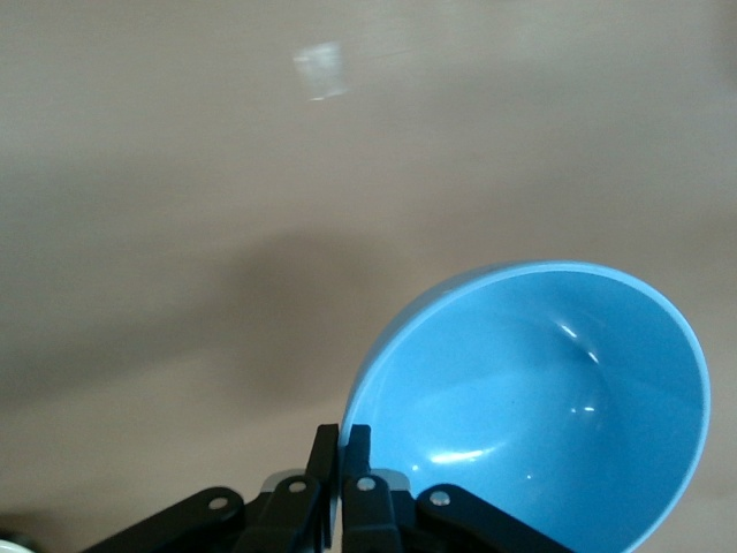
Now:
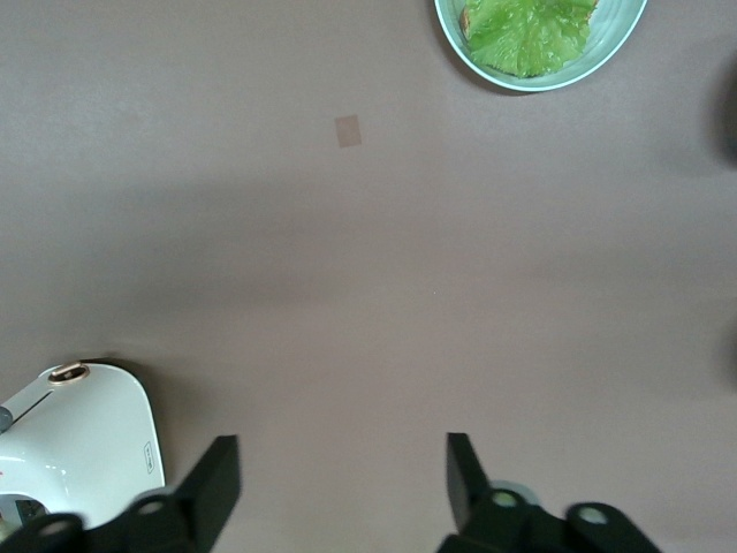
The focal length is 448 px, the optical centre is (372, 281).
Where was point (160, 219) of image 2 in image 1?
[7, 268]
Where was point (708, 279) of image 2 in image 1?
out of view
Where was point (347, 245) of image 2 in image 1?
[347, 255]
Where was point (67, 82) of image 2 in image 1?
out of view
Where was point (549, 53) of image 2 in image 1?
out of view
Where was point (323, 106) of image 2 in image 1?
[283, 28]
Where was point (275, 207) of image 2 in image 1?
[224, 214]
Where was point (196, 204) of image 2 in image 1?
[75, 230]
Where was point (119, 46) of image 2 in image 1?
out of view
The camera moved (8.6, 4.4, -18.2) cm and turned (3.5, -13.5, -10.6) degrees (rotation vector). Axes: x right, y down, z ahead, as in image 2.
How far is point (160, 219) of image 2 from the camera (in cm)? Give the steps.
Same point in image 1: (7, 268)
Lens distortion: small
Corrected for the turn = (7, 268) rotated by (-3.5, 13.5, 10.6) degrees = (162, 247)
Disparity in y = 247 − 219 = 28 px
Pixels from centre = 247 − 281 = -34 px
Depth = (focal length × move down − pixels from centre × move ahead) ÷ disparity = (448 × 4.4 − (-34) × (-18.2)) ÷ 28 = (1971.2 − 618.8) ÷ 28 = 1352.4 ÷ 28 = 48.3 cm
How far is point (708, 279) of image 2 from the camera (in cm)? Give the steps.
Same point in image 1: out of view, so can't triangulate
Depth ≈ 50.8 cm
